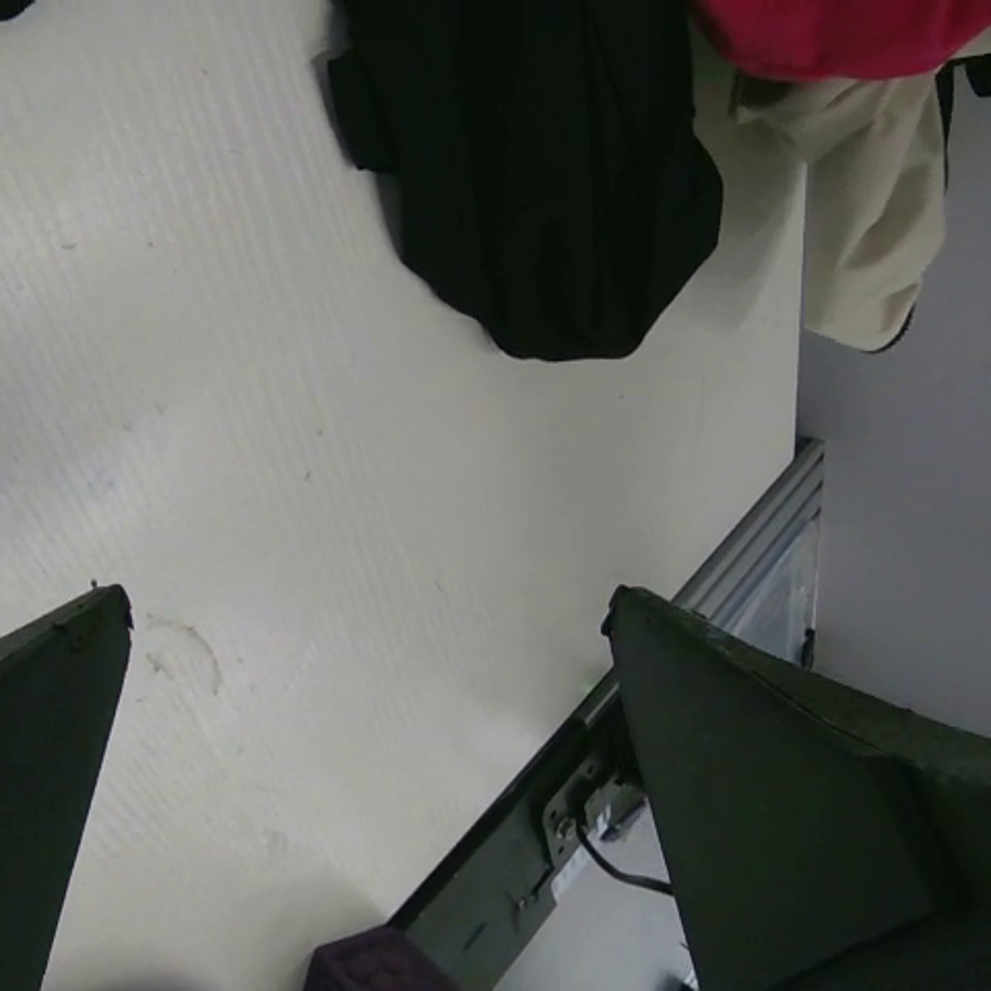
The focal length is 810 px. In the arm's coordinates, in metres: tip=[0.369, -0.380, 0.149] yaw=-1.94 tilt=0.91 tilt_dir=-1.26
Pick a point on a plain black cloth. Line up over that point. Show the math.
Plain black cloth: pixel (529, 122)
Spot straight below the gripper: (61, 455)
Offset right in the picture ≈ 0.146 m
Offset up in the picture ≈ 0.093 m
Picture right, in the arm's axes = (cos(yaw), sin(yaw)) = (cos(-1.94), sin(-1.94)) = (-0.361, -0.933)
Picture up, in the arm's axes = (-sin(yaw), cos(yaw)) = (0.933, -0.361)
Move = offset right * picture right + offset up * picture up = 0.146 * (-0.361, -0.933) + 0.093 * (0.933, -0.361) = (0.034, -0.170) m
Target = tip + move = (0.369, -0.380) + (0.034, -0.170) = (0.403, -0.550) m
Distance to move = sqrt(0.034^2 + (-0.170)^2) = 0.173 m
Already lined up (within 0.02 m)? 0.173 >= 0.02, so no
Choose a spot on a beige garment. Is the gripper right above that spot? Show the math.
Beige garment: pixel (870, 139)
Spot straight below the gripper: (61, 455)
Offset right in the picture ≈ 0.292 m
Offset up in the picture ≈ 0.093 m
Picture right, in the arm's axes = (cos(yaw), sin(yaw)) = (cos(-1.94), sin(-1.94)) = (-0.361, -0.933)
Picture up, in the arm's axes = (-sin(yaw), cos(yaw)) = (0.933, -0.361)
Move = offset right * picture right + offset up * picture up = 0.292 * (-0.361, -0.933) + 0.093 * (0.933, -0.361) = (-0.019, -0.306) m
Target = tip + move = (0.369, -0.380) + (-0.019, -0.306) = (0.350, -0.686) m
Distance to move = sqrt((-0.019)^2 + (-0.306)^2) = 0.307 m
Lined up (within 0.02 m)? 0.307 >= 0.02, so no
